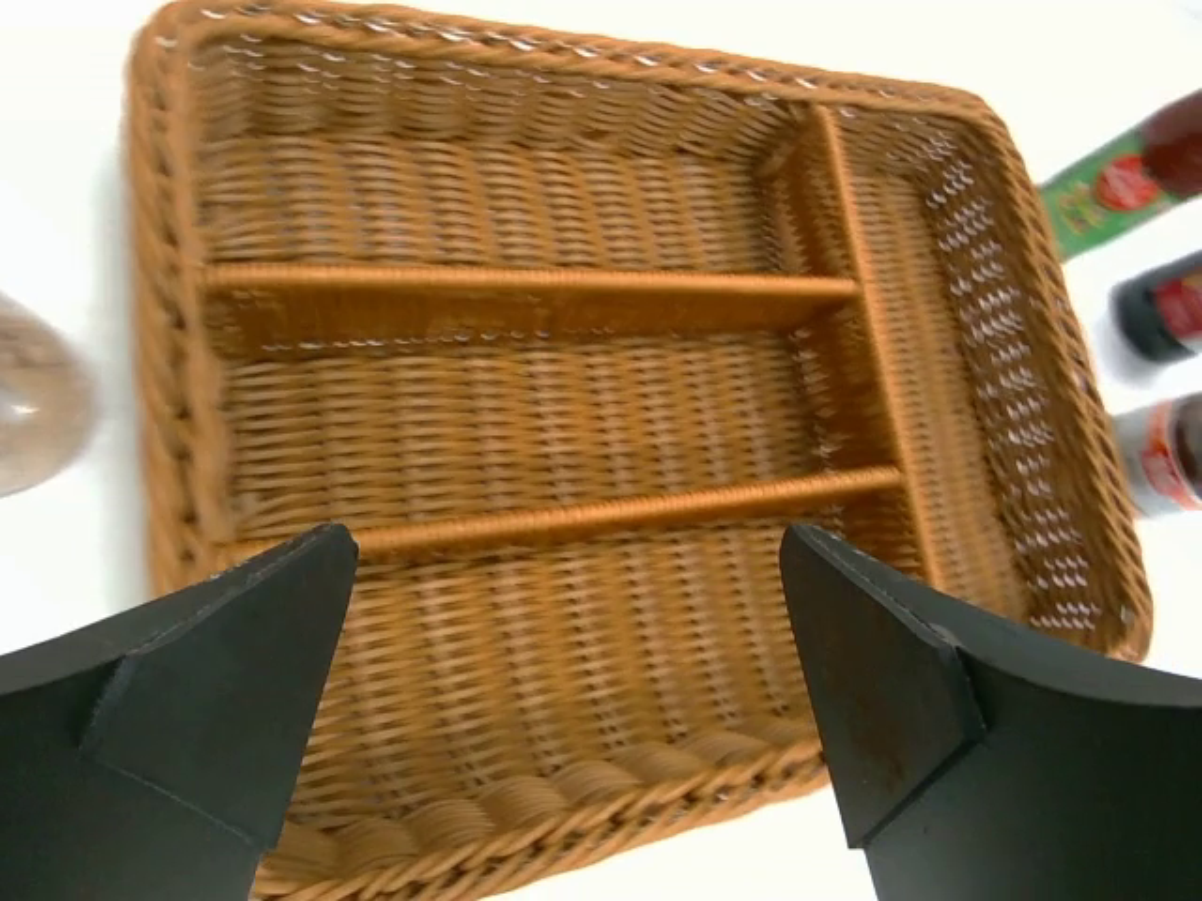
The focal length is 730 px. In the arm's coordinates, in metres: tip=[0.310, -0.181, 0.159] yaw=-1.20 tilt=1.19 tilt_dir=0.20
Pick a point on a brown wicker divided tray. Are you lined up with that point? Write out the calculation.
Brown wicker divided tray: at (169, 282)
Spot straight below the gripper: (437, 599)
Error right in the image: about -0.093 m
Error up in the image: about 0.084 m
Image right, in the arm's axes = (cos(yaw), sin(yaw)) = (cos(-1.20), sin(-1.20)) = (0.362, -0.932)
Image up, in the arm's axes = (-sin(yaw), cos(yaw)) = (0.932, 0.362)
Move = error right * image right + error up * image up = -0.093 * (0.362, -0.932) + 0.084 * (0.932, 0.362) = (0.045, 0.117) m
New position = tip + move = (0.310, -0.181) + (0.045, 0.117) = (0.355, -0.064) m
Length of the move = sqrt(0.045^2 + 0.117^2) = 0.125 m
Lined up (within 0.02 m)? 0.125 >= 0.02, so no
